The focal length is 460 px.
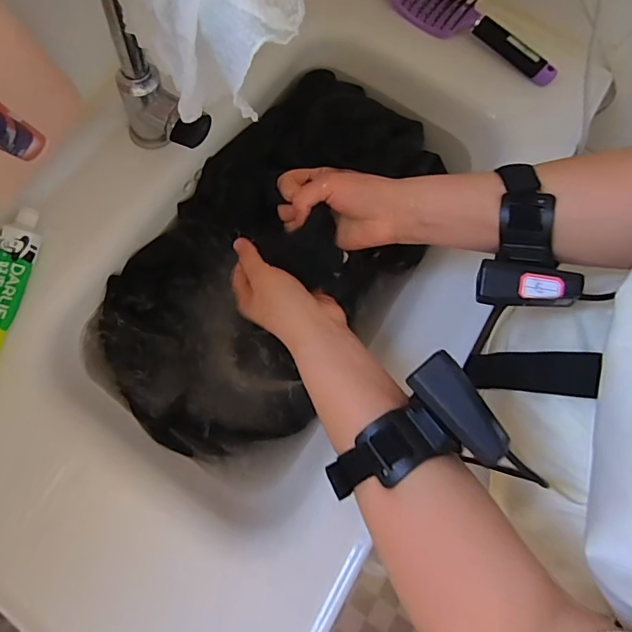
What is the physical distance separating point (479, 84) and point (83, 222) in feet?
1.622

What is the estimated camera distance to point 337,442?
343 millimetres

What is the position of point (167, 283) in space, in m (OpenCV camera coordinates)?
(-0.166, -0.039, 0.501)

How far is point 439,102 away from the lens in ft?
1.867

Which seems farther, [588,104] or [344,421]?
[588,104]

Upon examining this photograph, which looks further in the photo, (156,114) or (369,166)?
(369,166)

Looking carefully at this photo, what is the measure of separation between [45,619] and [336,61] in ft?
2.089

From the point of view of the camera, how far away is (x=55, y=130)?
0.342 meters

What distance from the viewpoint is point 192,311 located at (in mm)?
506

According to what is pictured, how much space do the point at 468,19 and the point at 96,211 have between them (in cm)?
49.5

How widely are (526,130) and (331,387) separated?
1.374ft

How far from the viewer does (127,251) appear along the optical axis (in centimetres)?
48.5

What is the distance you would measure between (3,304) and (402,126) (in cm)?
49.3

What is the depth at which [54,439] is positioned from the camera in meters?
0.420

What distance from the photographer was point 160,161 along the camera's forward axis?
0.488m

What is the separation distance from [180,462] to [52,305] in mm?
195

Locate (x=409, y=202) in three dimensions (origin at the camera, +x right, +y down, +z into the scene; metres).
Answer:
(0.077, -0.098, 0.387)

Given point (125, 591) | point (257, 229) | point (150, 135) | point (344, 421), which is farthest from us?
point (257, 229)

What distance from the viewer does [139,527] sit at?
16.74 inches

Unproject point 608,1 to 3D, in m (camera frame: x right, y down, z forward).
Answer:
(0.315, -0.342, 0.480)

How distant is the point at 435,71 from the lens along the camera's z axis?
0.559 m

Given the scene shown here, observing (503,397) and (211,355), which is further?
(211,355)

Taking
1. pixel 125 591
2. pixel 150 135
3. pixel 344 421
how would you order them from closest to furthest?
pixel 344 421, pixel 125 591, pixel 150 135
